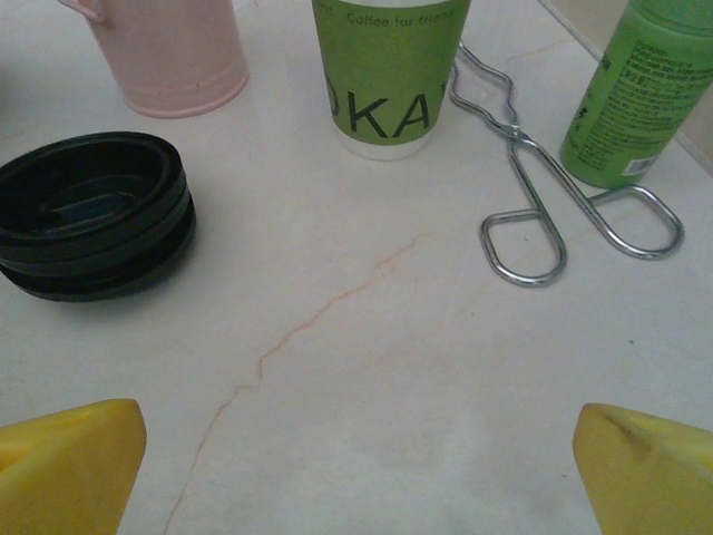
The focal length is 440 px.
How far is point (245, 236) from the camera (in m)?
0.23
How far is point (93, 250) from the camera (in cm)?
17.4
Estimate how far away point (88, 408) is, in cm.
8.5
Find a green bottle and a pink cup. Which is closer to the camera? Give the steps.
Green bottle: at (654, 73), depth ≈ 19.4 cm
Pink cup: at (172, 50), depth ≈ 25.9 cm
Comparison: 19.4 < 25.9
Answer: green bottle
